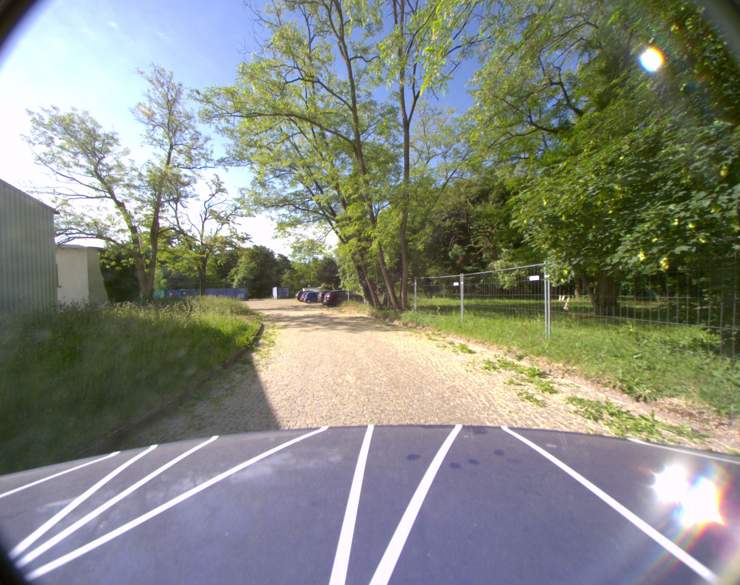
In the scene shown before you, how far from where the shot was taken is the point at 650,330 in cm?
727

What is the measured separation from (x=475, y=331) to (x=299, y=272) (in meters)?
65.6

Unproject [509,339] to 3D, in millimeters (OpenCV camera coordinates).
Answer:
(3394, 1084, 6382)

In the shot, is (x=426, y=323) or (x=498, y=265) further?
(x=498, y=265)

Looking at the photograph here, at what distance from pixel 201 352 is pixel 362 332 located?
18.5ft

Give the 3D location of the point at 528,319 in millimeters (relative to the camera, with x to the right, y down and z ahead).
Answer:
(6979, 1069, 11515)

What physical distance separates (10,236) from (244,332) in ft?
21.5

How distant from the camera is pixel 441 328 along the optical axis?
9.10m

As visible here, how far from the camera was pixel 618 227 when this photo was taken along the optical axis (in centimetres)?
364

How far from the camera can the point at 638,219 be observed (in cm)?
350

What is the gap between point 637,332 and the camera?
7.41 m

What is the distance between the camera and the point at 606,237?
3.91 meters

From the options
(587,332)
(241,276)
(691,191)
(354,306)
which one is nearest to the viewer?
(691,191)

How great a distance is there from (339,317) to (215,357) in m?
10.5

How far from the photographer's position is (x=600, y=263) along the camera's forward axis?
3.98m

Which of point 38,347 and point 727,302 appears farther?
point 727,302

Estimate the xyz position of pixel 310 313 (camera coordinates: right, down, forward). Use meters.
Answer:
(-4.67, 1.40, 19.78)

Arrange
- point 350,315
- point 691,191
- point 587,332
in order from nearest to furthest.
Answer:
point 691,191, point 587,332, point 350,315

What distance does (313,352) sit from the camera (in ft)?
23.8

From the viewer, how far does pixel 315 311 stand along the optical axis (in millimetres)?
21679

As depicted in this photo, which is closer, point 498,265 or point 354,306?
point 354,306

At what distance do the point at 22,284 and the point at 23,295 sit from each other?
31cm

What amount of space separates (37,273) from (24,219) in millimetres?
1597
